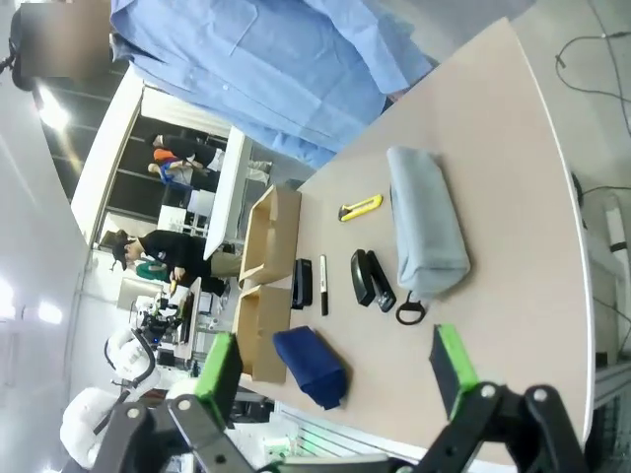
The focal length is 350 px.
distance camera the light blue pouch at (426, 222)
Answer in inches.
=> 16.3 in
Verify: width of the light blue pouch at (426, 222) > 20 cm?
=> No
